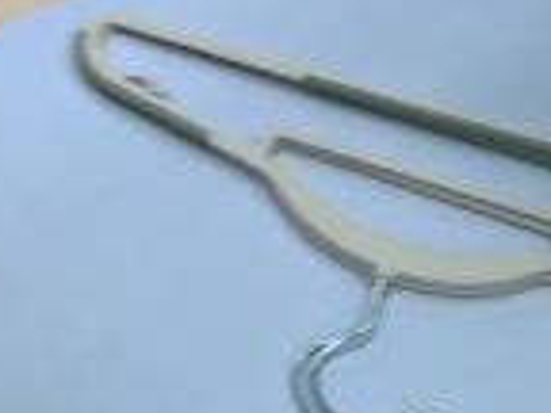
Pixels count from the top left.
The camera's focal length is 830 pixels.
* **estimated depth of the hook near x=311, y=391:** 33.2 cm.
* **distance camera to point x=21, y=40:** 47.0 cm.
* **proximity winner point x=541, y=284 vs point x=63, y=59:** Point x=541, y=284.
